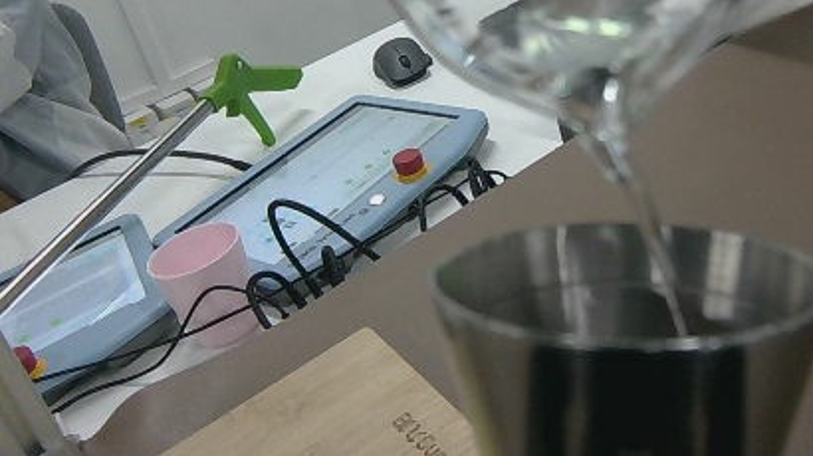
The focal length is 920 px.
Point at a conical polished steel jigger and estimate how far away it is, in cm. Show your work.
Location: (629, 439)
Edges: (464, 396), (798, 396)
Size in the image = 798 - 464 = 334 px
Actual size: about 3.8 cm
Depth = focal length * actual size / size in the image = 920 * 3.8 / 334 = 10.5 cm
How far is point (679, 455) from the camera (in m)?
0.102
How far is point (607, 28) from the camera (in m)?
0.122
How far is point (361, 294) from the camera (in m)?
0.598
